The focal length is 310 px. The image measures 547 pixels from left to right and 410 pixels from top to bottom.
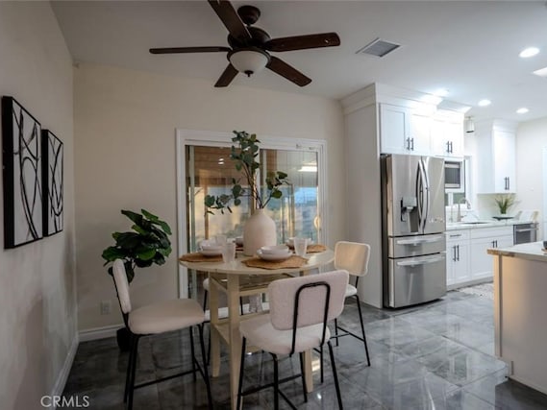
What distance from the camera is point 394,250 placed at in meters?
3.64

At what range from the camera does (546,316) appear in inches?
77.4

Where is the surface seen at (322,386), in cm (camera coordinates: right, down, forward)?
(35, 129, 219)

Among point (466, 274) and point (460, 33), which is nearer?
point (460, 33)

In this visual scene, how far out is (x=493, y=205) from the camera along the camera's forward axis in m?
5.62

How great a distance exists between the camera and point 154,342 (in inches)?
121

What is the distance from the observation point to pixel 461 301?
3870 millimetres

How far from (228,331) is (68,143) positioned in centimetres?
218

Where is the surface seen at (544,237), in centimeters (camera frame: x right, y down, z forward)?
(477, 57, 522)

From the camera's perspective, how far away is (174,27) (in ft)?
8.13

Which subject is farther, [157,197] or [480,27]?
[157,197]

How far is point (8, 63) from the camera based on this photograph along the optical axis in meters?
1.49

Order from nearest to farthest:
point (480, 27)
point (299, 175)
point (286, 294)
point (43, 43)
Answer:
point (286, 294) → point (43, 43) → point (480, 27) → point (299, 175)

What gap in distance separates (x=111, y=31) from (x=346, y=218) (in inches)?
130

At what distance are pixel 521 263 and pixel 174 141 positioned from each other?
10.9 feet

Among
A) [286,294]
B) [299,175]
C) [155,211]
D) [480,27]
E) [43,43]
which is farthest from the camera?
[299,175]

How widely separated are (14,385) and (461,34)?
3.73 meters

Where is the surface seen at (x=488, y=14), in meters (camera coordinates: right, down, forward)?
(1.63, -1.44, 2.27)

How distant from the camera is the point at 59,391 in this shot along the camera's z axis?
7.20ft

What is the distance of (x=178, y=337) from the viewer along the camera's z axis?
317 centimetres

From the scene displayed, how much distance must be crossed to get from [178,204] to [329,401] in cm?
238

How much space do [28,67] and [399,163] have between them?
11.3 ft
